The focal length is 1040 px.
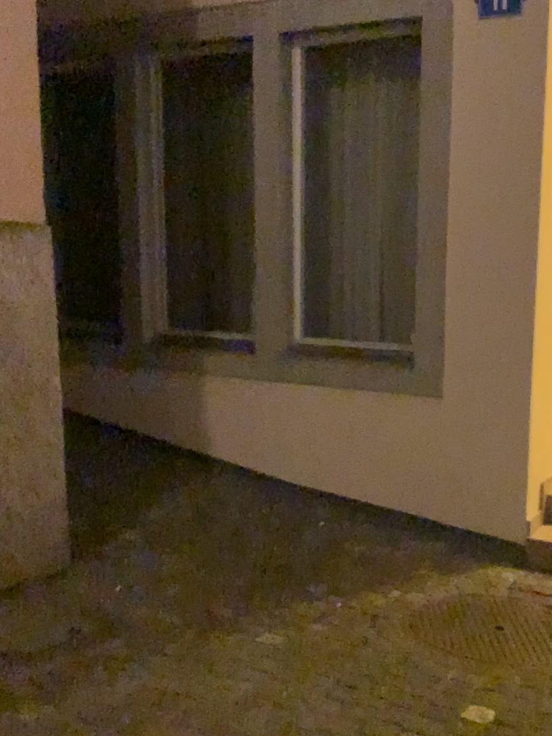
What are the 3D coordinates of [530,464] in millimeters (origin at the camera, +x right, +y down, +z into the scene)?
(1178, 449, 4771)

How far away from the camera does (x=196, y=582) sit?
13.7ft

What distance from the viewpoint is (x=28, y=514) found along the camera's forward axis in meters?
4.26

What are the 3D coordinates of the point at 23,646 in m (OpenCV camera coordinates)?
(-0.84, 0.93, 3.52)

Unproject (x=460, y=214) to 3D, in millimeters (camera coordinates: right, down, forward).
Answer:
(844, -700, 4754)

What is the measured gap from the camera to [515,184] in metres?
4.57

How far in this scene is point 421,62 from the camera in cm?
485

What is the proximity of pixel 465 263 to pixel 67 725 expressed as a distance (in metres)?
2.77

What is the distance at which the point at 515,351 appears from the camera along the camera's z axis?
4670 mm

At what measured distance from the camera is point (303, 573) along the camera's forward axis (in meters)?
4.34

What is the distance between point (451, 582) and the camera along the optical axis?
4276mm

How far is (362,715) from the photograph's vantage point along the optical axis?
120 inches

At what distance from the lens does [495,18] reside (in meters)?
4.56
